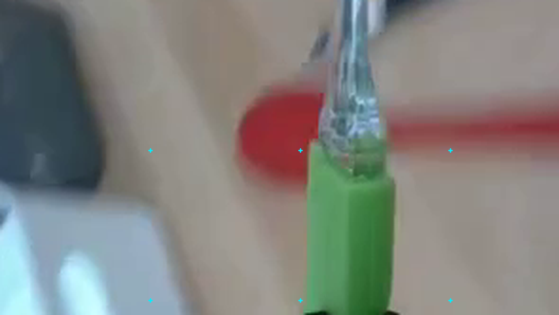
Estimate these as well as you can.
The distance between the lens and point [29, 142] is 31.5 cm.
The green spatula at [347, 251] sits 9.6 cm from the camera.
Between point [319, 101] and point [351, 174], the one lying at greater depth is point [319, 101].
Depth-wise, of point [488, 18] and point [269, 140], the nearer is point [488, 18].
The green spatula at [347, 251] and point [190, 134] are 21.4 cm apart.
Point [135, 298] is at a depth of 27.5 cm.
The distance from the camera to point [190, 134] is 30.2 cm.
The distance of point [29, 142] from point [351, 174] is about 25.7 cm.
